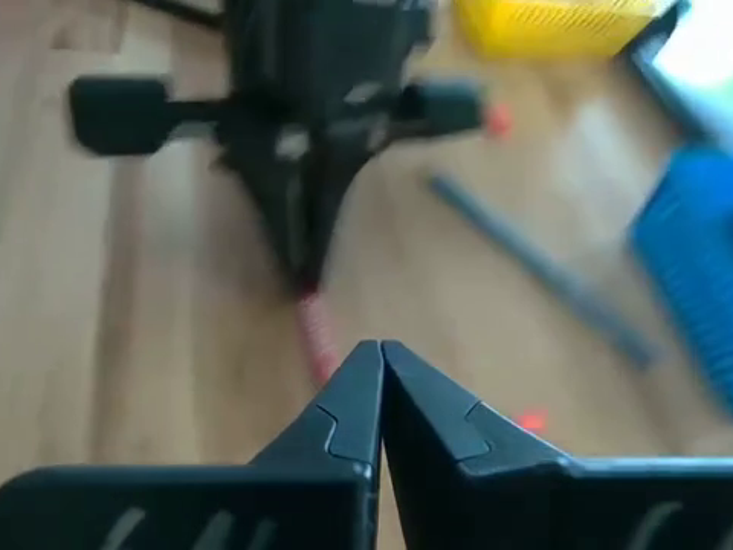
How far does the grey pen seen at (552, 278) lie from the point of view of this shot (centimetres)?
29.1

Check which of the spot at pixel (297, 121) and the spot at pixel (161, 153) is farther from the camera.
spot at pixel (161, 153)

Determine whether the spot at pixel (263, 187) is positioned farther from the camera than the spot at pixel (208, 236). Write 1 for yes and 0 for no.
0

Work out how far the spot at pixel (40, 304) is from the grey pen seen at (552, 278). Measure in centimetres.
26.7

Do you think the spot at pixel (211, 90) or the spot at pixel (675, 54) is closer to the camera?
spot at pixel (211, 90)

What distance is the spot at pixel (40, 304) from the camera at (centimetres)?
21.9

